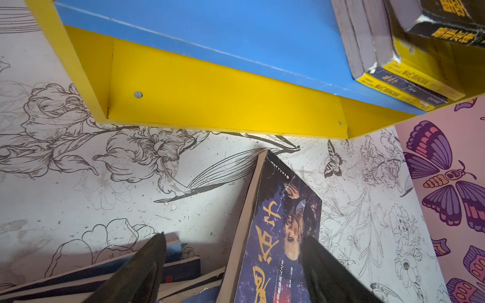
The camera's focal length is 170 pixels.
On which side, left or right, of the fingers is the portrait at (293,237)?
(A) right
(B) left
A
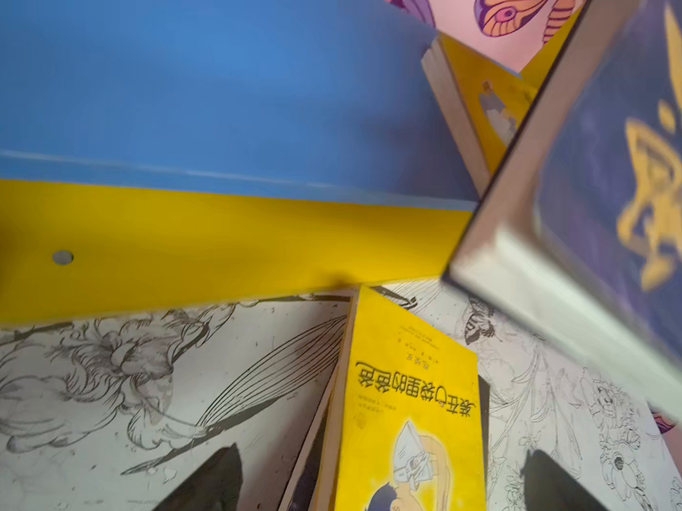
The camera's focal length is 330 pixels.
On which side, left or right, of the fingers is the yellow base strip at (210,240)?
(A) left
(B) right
A
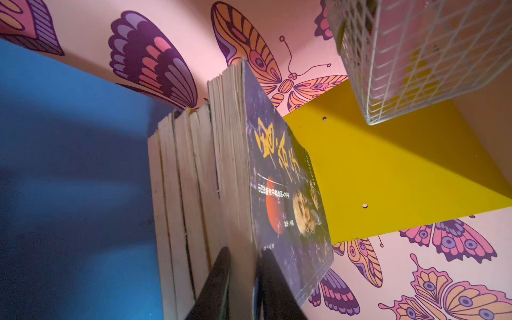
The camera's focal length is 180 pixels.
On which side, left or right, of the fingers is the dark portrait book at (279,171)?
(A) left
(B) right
B
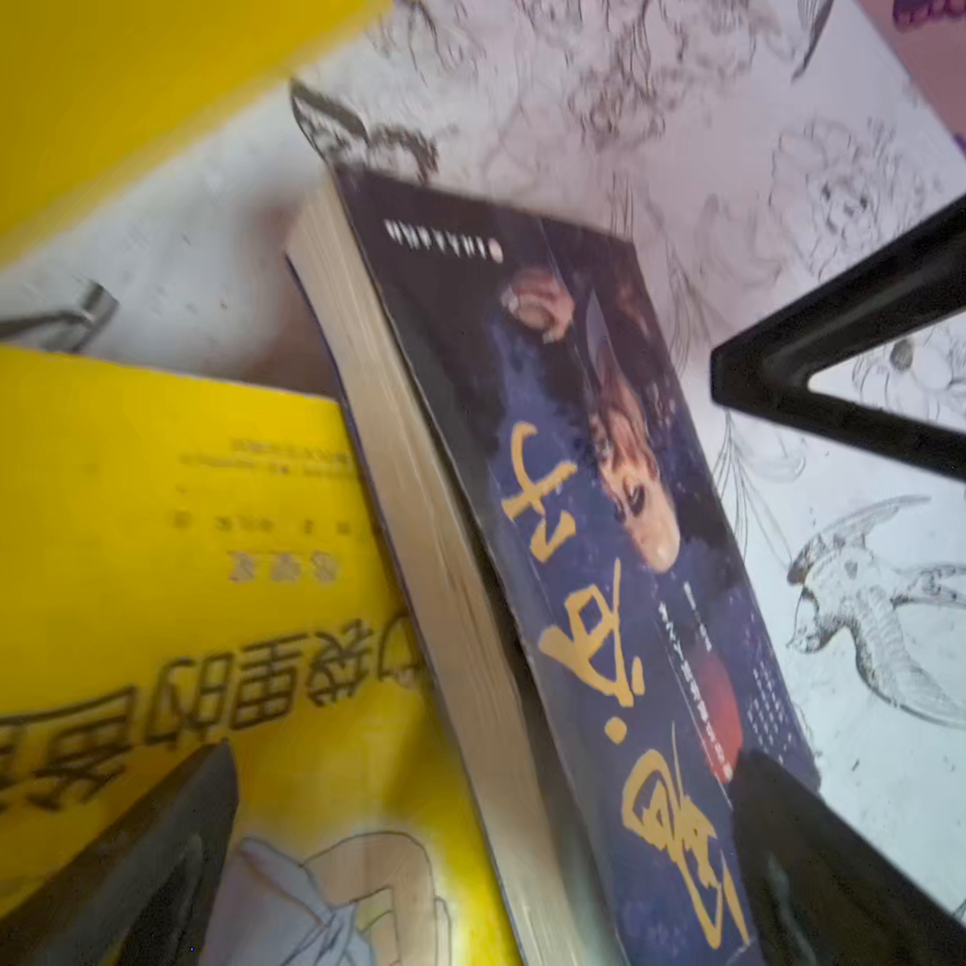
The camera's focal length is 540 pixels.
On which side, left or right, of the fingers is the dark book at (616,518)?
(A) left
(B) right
B
